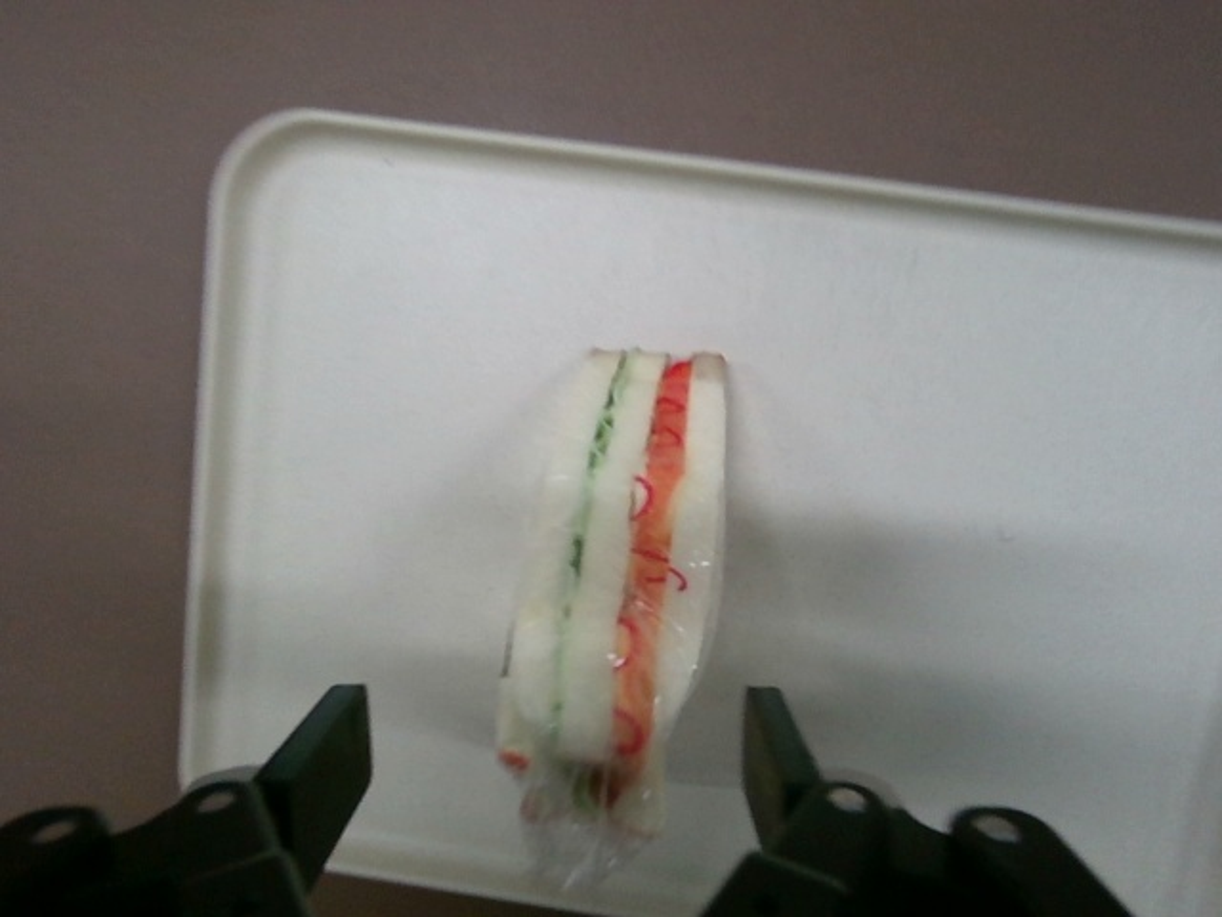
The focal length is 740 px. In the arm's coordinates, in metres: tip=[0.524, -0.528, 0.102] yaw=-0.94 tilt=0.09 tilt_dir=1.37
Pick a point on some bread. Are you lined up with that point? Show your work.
Bread: at (558, 765)
Going straight down, the gripper lands at: (569, 677)
Offset right in the picture ≈ -0.003 m
Offset up in the picture ≈ -0.023 m
Picture right, in the arm's axes = (cos(yaw), sin(yaw)) = (cos(-0.94), sin(-0.94)) = (0.590, -0.808)
Picture up, in the arm's axes = (-sin(yaw), cos(yaw)) = (0.808, 0.590)
Move = offset right · picture right + offset up · picture up = -0.003 · (0.590, -0.808) + (-0.023) · (0.808, 0.590) = (-0.020, -0.011) m
Goal = tip + move = (0.524, -0.528) + (-0.020, -0.011) = (0.504, -0.539) m
Length of the move = √((-0.020)² + (-0.011)²) = 0.023 m
Lined up (within 0.02 m)? 0.023 ≥ 0.02, so no
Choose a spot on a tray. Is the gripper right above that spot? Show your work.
Tray: at (955, 383)
Going straight down, the gripper lands at: (569, 677)
Offset right in the picture ≈ 0.121 m
Offset up in the picture ≈ 0.070 m
Picture right, in the arm's axes = (cos(yaw), sin(yaw)) = (cos(-0.94), sin(-0.94)) = (0.590, -0.808)
Picture up, in the arm's axes = (-sin(yaw), cos(yaw)) = (0.808, 0.590)
Move = offset right · picture right + offset up · picture up = 0.121 · (0.590, -0.808) + 0.070 · (0.808, 0.590) = (0.128, -0.056) m
Goal = tip + move = (0.524, -0.528) + (0.128, -0.056) = (0.652, -0.584) m
Length of the move = √(0.128² + (-0.056)²) = 0.140 m
Lined up (within 0.02 m)? 0.140 ≥ 0.02, so no
